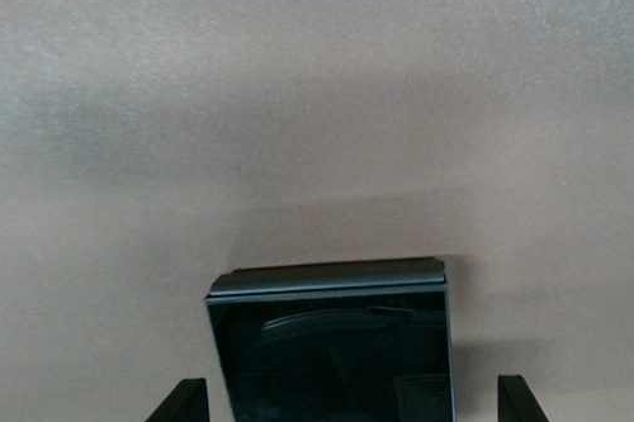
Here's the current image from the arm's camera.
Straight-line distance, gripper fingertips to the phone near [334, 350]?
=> That's about 3 cm.
